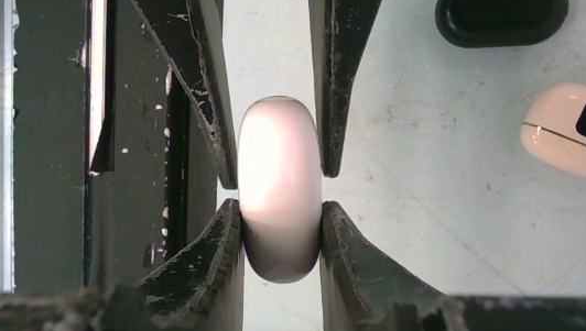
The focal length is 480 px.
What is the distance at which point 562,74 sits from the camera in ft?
0.869

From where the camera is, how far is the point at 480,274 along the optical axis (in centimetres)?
28.3

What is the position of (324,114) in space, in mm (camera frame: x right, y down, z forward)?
(10, -16, 150)

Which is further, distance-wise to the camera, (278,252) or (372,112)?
(372,112)

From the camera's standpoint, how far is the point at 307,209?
0.409 ft

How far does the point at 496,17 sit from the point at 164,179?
0.222 m

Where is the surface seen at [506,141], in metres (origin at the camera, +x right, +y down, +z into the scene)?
(0.122, -0.014, 0.273)

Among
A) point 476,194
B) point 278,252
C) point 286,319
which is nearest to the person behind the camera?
point 278,252

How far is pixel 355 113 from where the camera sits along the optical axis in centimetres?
28.9

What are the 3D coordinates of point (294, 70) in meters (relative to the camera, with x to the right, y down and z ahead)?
(0.001, -0.059, 0.294)

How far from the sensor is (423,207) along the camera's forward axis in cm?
28.6

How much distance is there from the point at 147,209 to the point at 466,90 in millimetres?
217

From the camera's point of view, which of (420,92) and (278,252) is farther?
(420,92)

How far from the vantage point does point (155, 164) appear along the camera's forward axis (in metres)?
0.315

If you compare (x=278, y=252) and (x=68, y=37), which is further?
(x=68, y=37)

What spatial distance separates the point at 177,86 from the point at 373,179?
0.141 meters

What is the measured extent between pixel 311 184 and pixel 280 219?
1.2cm

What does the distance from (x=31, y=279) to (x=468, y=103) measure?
32.0 centimetres

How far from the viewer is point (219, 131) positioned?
149mm

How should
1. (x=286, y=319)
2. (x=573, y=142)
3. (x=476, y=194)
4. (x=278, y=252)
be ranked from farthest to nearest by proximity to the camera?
(x=286, y=319) > (x=476, y=194) > (x=573, y=142) > (x=278, y=252)

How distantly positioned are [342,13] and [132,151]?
0.229 m

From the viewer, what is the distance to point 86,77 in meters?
0.317

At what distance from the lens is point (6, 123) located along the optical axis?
1.095ft
